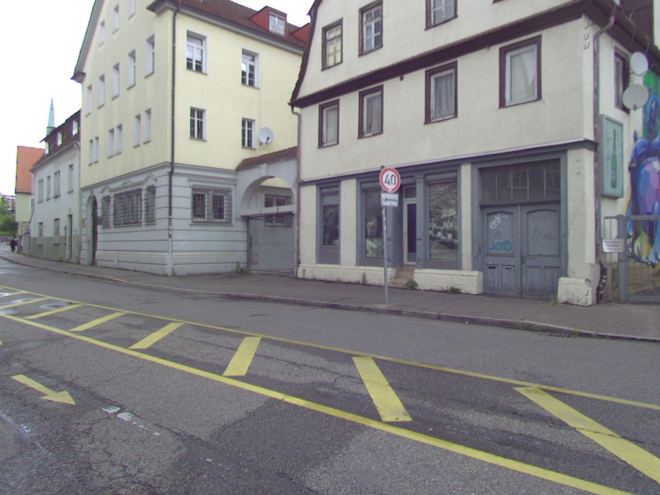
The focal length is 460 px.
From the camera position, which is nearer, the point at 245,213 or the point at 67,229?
the point at 245,213

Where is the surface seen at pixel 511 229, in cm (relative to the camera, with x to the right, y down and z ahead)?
(466, -46, 1204)

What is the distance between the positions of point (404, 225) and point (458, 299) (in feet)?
12.6

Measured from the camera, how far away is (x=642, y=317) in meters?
9.12

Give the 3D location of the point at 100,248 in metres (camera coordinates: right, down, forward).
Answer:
(-12.32, 0.07, 24.76)

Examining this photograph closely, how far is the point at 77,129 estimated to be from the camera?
97.3 feet

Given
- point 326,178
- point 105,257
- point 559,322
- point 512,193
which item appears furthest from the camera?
point 105,257

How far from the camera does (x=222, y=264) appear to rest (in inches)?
807

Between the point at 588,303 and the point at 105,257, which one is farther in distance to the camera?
the point at 105,257

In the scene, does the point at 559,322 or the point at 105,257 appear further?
the point at 105,257

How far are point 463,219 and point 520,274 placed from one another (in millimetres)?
2041

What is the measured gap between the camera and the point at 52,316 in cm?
907

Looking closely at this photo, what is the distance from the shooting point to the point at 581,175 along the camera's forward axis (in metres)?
10.6

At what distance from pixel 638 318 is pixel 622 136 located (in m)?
5.04

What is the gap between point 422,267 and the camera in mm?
13675

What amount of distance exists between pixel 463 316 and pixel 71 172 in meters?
28.6

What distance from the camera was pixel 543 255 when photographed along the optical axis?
37.6 feet

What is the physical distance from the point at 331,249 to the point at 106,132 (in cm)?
1505

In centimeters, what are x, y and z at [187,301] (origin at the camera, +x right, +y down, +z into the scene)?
(-380, 138, 1232)

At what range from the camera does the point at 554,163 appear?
444 inches

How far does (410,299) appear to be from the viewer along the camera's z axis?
1191 cm

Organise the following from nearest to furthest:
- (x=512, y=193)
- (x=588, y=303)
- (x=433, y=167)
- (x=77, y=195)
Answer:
(x=588, y=303), (x=433, y=167), (x=512, y=193), (x=77, y=195)

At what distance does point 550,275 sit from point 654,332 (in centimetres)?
346
